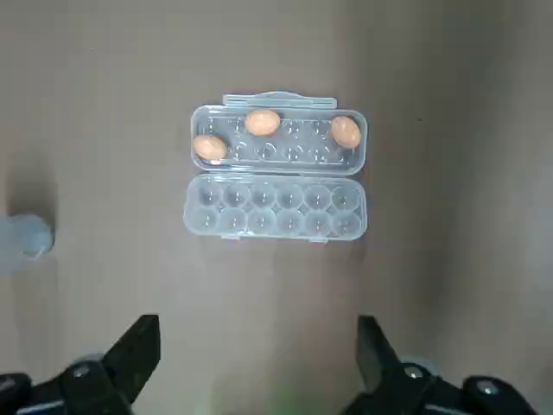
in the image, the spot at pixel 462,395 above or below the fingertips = below
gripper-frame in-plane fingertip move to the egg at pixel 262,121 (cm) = left 2.5 and up 14.9
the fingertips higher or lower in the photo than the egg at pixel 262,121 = lower
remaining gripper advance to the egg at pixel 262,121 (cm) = 42.2
